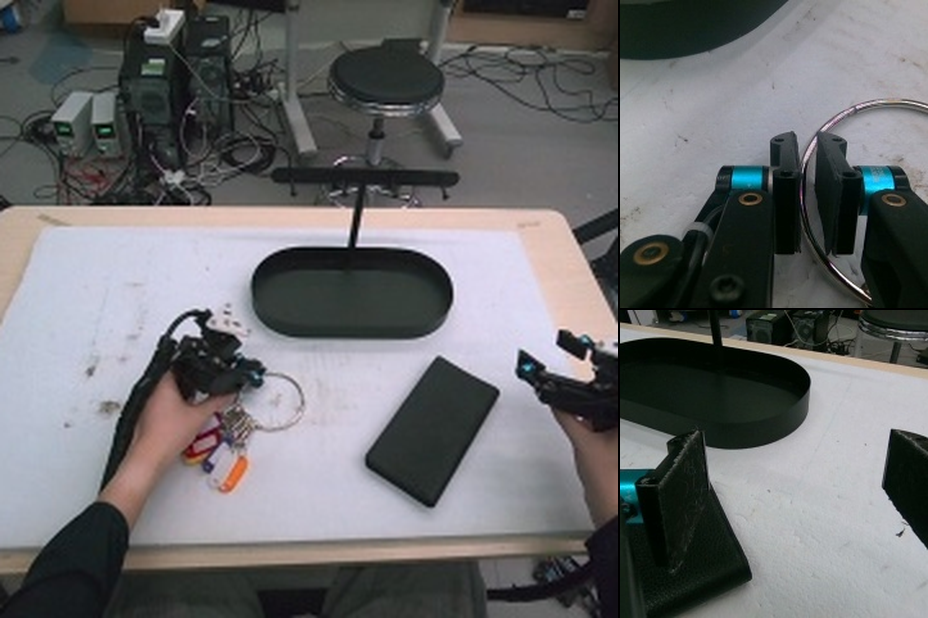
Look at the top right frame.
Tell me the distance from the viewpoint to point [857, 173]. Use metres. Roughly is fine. ~0.07 m
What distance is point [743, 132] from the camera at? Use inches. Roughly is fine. ~5 in
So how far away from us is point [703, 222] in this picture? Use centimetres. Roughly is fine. ~7 cm
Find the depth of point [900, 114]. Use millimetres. ~125 mm
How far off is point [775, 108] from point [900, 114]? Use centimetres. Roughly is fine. ~6 cm
